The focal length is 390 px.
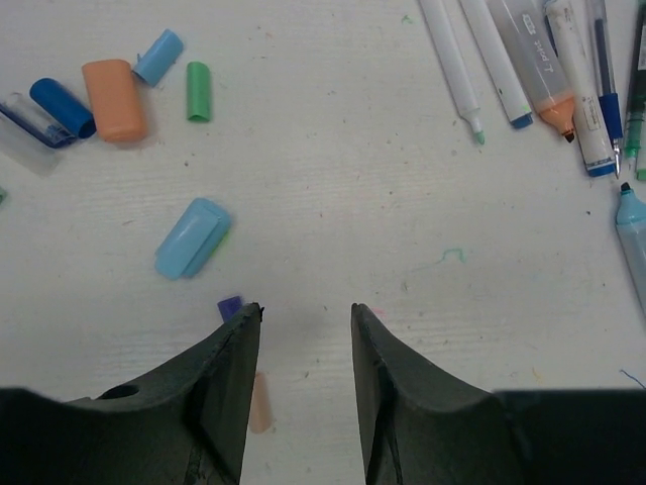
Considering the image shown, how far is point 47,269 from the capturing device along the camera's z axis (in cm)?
20.9

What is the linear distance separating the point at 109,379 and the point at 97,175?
0.366ft

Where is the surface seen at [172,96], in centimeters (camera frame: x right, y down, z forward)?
(-8.8, -8.4, 21.9)

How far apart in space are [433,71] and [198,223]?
6.59 inches

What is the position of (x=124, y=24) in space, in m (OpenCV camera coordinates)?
(-0.114, -0.123, 0.216)

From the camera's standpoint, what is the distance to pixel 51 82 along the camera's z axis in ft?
0.655

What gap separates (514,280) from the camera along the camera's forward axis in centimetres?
24.7

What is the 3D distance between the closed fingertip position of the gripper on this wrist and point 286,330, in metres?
0.084

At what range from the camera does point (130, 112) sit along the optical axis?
0.659 ft

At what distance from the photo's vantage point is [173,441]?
0.198 ft

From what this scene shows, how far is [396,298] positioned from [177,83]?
0.176 metres

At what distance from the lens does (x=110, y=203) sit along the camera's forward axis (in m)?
0.214

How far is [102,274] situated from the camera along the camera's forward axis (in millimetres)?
213

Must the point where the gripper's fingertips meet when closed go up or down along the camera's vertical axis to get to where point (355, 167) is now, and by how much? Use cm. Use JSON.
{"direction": "up", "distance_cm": 7.1}

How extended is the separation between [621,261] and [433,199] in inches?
5.35

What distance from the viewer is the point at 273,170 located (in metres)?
0.227

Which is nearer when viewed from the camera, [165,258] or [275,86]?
[165,258]

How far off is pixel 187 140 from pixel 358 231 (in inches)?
4.35

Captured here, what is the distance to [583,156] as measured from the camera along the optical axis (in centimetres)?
24.8

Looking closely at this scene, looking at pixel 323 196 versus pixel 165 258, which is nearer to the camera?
pixel 165 258

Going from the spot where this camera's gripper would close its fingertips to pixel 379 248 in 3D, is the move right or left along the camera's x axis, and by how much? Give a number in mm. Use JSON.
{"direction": "right", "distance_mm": 38}

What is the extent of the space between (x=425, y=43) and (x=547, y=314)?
187 mm

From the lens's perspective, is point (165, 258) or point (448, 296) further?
point (448, 296)

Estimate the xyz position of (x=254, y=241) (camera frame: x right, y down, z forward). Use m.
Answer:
(-0.043, -0.002, 0.225)

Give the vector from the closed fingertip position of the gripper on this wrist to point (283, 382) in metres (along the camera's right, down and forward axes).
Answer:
(-0.019, 0.054, 0.078)
